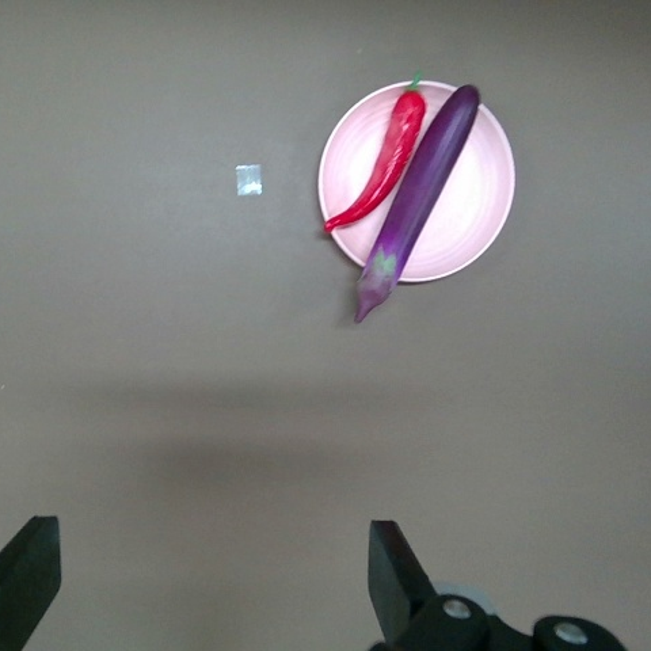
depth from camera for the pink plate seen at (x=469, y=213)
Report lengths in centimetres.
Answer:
approx. 54.2 centimetres
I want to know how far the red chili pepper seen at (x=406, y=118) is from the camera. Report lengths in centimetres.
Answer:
approx. 51.4 centimetres
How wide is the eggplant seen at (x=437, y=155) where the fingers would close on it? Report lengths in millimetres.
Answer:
approx. 37 millimetres
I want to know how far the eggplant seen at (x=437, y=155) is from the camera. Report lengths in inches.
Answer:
approx. 19.7 inches
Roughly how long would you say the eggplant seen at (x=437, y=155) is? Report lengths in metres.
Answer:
approx. 0.249 metres
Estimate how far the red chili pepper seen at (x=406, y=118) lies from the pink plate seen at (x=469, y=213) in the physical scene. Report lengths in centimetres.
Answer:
approx. 11.8 centimetres
